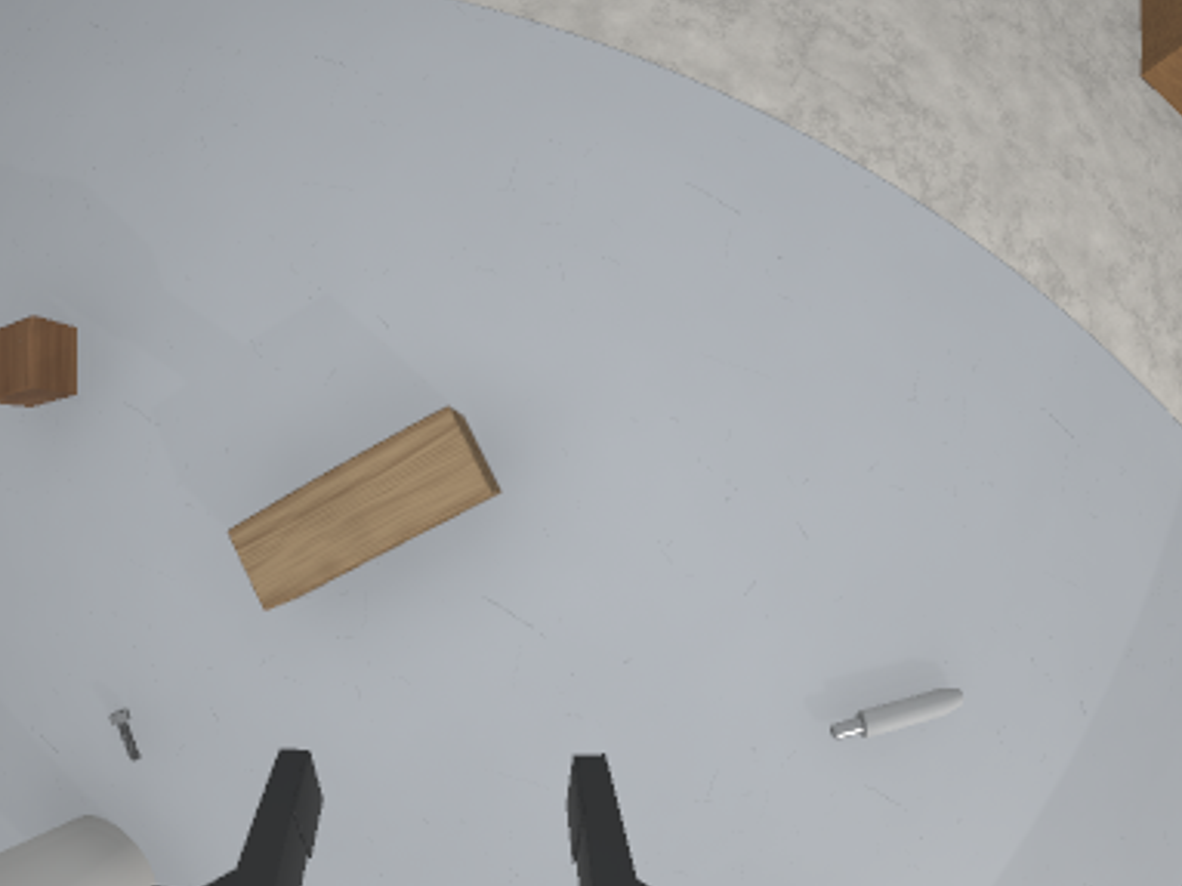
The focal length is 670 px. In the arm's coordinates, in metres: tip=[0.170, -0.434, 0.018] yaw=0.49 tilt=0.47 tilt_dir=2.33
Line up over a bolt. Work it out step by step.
Bolt: at (124, 733)
Going straight down, the gripper lands at: (484, 689)
Offset right in the image ≈ -0.141 m
Offset up in the image ≈ -0.030 m
Image right, in the arm's axes = (cos(yaw), sin(yaw)) = (cos(0.49), sin(0.49)) = (0.882, 0.471)
Image up, in the arm's axes = (-sin(yaw), cos(yaw)) = (-0.471, 0.882)
Move = offset right × image right + offset up × image up = -0.141 × (0.882, 0.471) + (-0.030) × (-0.471, 0.882) = (-0.110, -0.093) m
New position = tip + move = (0.170, -0.434) + (-0.110, -0.093) = (0.060, -0.527) m
Distance to move = √((-0.110)² + (-0.093)²) = 0.144 m
Lined up before the move (within 0.02 m)? 0.144 ≥ 0.02, so no
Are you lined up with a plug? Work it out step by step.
Plug: at (899, 714)
Going straight down, the gripper lands at: (484, 689)
Offset right in the image ≈ 0.139 m
Offset up in the image ≈ -0.006 m
Image right, in the arm's axes = (cos(yaw), sin(yaw)) = (cos(0.49), sin(0.49)) = (0.882, 0.471)
Image up, in the arm's axes = (-sin(yaw), cos(yaw)) = (-0.471, 0.882)
Move = offset right × image right + offset up × image up = 0.139 × (0.882, 0.471) + (-0.006) × (-0.471, 0.882) = (0.125, 0.060) m
New position = tip + move = (0.170, -0.434) + (0.125, 0.060) = (0.295, -0.374) m
Distance to move = √(0.125² + 0.060²) = 0.139 m
Lined up (within 0.02 m)? 0.139 ≥ 0.02, so no
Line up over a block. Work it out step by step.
Block: at (365, 507)
Going straight down, the gripper lands at: (484, 689)
Offset right in the image ≈ -0.030 m
Offset up in the image ≈ 0.059 m
Image right, in the arm's axes = (cos(yaw), sin(yaw)) = (cos(0.49), sin(0.49)) = (0.882, 0.471)
Image up, in the arm's axes = (-sin(yaw), cos(yaw)) = (-0.471, 0.882)
Move = offset right × image right + offset up × image up = -0.030 × (0.882, 0.471) + 0.059 × (-0.471, 0.882) = (-0.054, 0.038) m
New position = tip + move = (0.170, -0.434) + (-0.054, 0.038) = (0.116, -0.396) m
Distance to move = √((-0.054)² + 0.038²) = 0.066 m
Lined up before the move (within 0.02 m)? 0.066 ≥ 0.02, so no
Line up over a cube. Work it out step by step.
Cube: at (32, 362)
Going straight down, the gripper lands at: (484, 689)
Offset right in the image ≈ -0.164 m
Offset up in the image ≈ 0.111 m
Image right, in the arm's axes = (cos(yaw), sin(yaw)) = (cos(0.49), sin(0.49)) = (0.882, 0.471)
Image up, in the arm's axes = (-sin(yaw), cos(yaw)) = (-0.471, 0.882)
Move = offset right × image right + offset up × image up = -0.164 × (0.882, 0.471) + 0.111 × (-0.471, 0.882) = (-0.197, 0.021) m
New position = tip + move = (0.170, -0.434) + (-0.197, 0.021) = (-0.027, -0.413) m
Distance to move = √((-0.197)² + 0.021²) = 0.198 m
Lined up before the move (within 0.02 m)? 0.198 ≥ 0.02, so no
